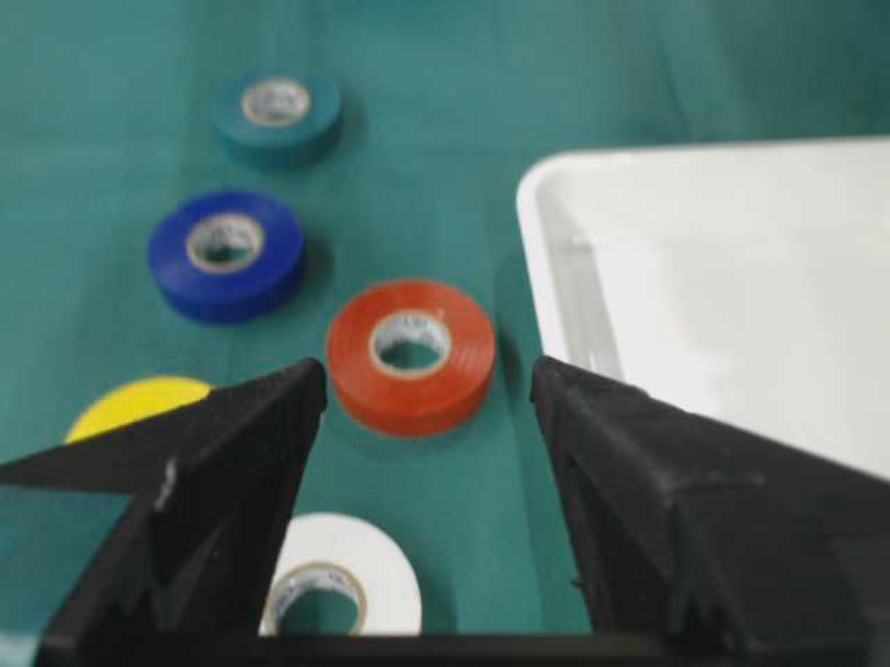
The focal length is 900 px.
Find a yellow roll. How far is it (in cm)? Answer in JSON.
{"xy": [141, 399], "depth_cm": 37.8}
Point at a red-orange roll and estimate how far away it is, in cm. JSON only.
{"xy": [419, 402], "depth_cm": 37.6}
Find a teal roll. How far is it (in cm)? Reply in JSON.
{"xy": [276, 117], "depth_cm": 50.3}
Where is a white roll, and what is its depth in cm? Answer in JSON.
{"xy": [331, 552], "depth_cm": 33.5}
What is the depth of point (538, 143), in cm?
50.5
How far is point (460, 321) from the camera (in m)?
0.402
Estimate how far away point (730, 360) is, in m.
0.408
